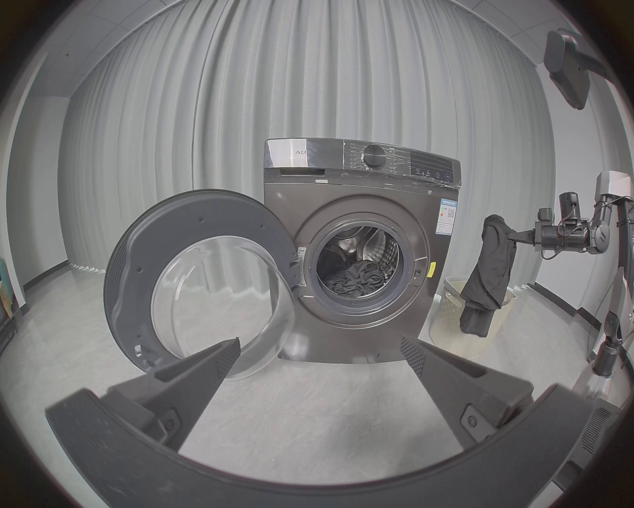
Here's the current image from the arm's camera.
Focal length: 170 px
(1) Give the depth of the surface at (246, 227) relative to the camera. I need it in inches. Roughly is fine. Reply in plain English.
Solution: The surface at (246, 227) appears at a camera distance of 13 inches.
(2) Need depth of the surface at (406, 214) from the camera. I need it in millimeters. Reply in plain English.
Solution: Looking through the camera, the surface at (406, 214) is about 462 millimeters away.
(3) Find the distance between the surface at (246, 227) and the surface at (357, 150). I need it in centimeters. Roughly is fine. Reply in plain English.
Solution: The actual distance between the surface at (246, 227) and the surface at (357, 150) is close to 34 centimeters.
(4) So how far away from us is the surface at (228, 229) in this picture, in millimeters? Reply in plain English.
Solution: Seen from the camera, the surface at (228, 229) lies at a depth of 302 millimeters.
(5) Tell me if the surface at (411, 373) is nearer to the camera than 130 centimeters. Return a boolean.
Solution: true
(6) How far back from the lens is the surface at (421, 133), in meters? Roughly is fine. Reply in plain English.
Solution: The z-distance from the camera to the surface at (421, 133) is 0.80 meters.
